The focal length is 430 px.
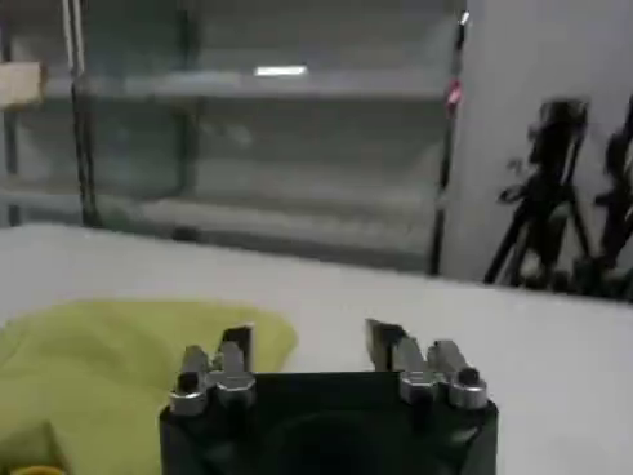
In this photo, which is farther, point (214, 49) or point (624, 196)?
point (214, 49)

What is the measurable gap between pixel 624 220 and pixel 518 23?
656 mm

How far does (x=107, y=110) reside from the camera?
1.162 m

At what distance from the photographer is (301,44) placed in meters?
1.296

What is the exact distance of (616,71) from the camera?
3.915ft

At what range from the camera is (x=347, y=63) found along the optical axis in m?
1.277

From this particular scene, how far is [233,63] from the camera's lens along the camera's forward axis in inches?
53.27

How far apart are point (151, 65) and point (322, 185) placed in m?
0.635

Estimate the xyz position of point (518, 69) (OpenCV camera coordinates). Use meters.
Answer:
(0.599, -0.497, 1.283)

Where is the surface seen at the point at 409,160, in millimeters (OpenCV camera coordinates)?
(285, -236, 1333)

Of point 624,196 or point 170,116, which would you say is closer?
point 624,196

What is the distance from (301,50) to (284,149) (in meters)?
0.299

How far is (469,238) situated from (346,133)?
52.3cm

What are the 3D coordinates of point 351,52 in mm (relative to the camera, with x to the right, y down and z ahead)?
(101, -542, 1263)

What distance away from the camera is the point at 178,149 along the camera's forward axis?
4.673ft

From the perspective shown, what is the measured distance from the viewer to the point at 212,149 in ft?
4.875

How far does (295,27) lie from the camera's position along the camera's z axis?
129.1 cm

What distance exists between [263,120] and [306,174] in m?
0.273

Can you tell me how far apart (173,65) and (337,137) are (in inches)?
22.50

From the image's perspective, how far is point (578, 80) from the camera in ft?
4.038
